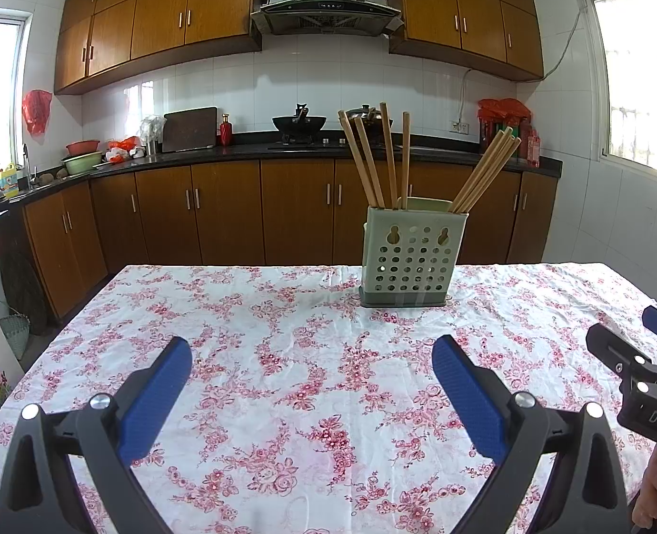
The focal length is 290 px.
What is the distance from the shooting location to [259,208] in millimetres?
1382

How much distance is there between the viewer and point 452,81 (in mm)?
1579

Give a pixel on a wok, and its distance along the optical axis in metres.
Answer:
(299,122), 1.333 metres

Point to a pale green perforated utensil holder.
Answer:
(413, 260)

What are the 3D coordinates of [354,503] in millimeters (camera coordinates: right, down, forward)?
(21, 163, 152)

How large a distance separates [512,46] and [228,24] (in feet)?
5.615

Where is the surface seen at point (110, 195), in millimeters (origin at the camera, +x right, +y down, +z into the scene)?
(-1217, -398, 1272)

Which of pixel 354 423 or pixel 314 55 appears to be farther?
pixel 314 55

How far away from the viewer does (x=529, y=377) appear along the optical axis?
0.249m

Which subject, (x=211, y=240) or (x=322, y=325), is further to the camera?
(x=211, y=240)

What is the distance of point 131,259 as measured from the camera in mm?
1450

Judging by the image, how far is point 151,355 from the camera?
0.268 m

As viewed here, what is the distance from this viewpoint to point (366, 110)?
138.3 cm

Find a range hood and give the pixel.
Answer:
[325, 5]

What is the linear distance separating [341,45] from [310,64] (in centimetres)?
24.5

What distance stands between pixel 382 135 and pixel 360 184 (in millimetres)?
385

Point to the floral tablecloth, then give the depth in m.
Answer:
[296,377], 0.266 m

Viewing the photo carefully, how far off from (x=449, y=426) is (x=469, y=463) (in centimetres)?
4.2

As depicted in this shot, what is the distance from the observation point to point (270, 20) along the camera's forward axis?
116.1 centimetres

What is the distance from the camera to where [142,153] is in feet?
5.192

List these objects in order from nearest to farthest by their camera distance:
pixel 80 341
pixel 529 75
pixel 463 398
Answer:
1. pixel 463 398
2. pixel 80 341
3. pixel 529 75
